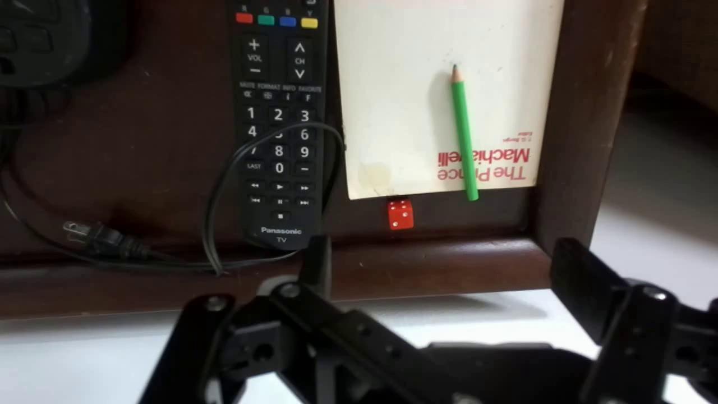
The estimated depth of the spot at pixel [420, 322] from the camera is 0.31 m.
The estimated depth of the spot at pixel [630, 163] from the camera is 0.55 m.
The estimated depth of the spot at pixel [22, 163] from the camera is 0.27 m.
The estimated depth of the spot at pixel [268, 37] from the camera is 0.21 m.
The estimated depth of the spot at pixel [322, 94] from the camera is 0.23 m.
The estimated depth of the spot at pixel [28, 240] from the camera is 0.29 m.
